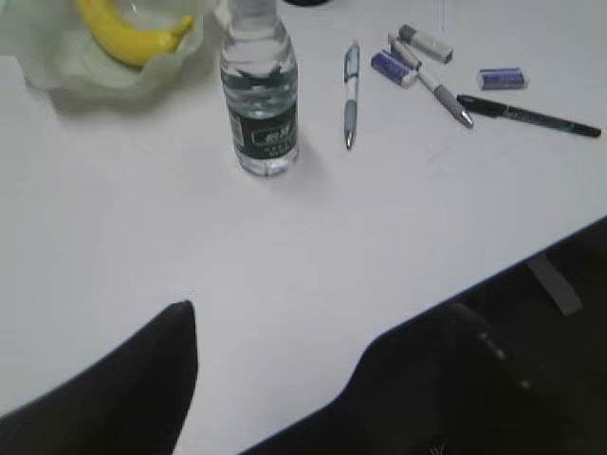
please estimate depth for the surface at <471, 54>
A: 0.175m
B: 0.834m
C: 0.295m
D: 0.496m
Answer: D
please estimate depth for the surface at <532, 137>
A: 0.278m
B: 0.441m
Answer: B
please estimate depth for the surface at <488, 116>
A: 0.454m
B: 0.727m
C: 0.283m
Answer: A
